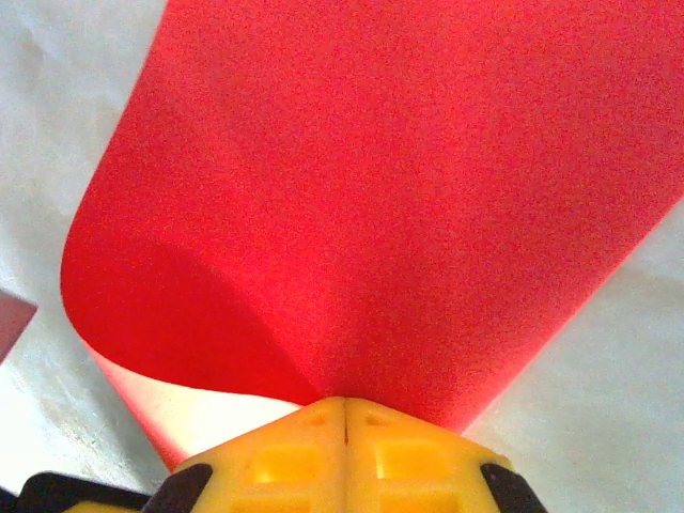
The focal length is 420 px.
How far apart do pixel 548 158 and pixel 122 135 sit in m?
0.097

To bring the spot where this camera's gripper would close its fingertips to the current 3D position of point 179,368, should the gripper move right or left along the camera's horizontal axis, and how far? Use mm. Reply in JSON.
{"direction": "left", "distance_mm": 44}

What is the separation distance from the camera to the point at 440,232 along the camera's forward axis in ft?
0.247

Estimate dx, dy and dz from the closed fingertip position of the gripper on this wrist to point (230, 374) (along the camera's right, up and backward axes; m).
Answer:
(-0.028, 0.007, -0.011)

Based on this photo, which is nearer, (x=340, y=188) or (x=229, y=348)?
(x=340, y=188)

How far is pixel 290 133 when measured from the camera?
8.4cm

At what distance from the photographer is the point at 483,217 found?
0.235 feet

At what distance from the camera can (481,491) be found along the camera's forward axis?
57 millimetres

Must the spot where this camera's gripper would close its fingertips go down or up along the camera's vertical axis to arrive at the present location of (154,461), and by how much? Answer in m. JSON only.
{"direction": "down", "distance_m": 0.027}

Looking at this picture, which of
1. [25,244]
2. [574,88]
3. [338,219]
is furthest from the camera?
[25,244]

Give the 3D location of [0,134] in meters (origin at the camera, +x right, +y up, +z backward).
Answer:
(-0.105, 0.039, -0.128)

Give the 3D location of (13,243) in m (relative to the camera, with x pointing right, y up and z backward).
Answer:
(-0.109, 0.006, -0.138)

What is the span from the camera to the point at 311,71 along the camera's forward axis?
0.079 m

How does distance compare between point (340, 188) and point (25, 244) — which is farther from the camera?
point (25, 244)

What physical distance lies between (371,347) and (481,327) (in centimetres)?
2.3

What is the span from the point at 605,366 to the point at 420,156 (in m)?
0.046

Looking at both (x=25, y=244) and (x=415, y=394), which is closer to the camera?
(x=415, y=394)

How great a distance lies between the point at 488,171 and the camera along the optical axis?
70mm

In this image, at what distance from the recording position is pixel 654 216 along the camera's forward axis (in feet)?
0.200

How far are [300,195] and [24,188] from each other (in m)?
0.101

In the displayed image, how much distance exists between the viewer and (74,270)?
123 millimetres

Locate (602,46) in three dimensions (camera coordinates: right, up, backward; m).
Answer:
(0.037, 0.031, -0.059)

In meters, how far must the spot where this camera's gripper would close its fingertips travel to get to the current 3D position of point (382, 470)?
0.023

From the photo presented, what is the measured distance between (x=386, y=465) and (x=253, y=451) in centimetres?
2.3

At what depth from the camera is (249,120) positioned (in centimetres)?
8.7

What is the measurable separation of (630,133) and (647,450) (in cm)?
5.1

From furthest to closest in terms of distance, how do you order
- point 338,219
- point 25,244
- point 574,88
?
point 25,244, point 338,219, point 574,88
